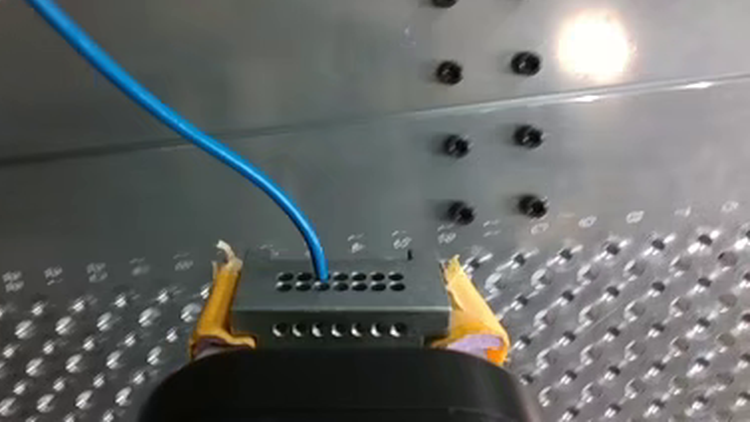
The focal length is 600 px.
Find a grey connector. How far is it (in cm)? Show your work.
Location: (345, 319)
Edge pixels: (236, 297), (449, 308)
Size in pixels = √((449 - 236)² + (308 - 297)²) = 213 px
Actual size ≈ 4.0 cm
Distance from the camera = focal length × actual size / size in pixels = 600 × 4.0 / 213 = 11.3 cm
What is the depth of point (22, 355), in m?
0.287
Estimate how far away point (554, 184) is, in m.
0.256
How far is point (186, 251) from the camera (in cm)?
27.0
